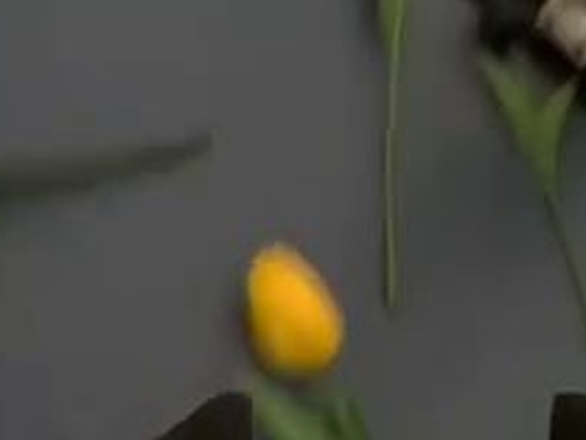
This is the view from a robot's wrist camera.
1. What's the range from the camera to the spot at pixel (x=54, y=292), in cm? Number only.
33.2
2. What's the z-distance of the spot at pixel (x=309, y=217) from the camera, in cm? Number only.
43.3
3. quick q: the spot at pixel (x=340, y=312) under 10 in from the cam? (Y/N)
N
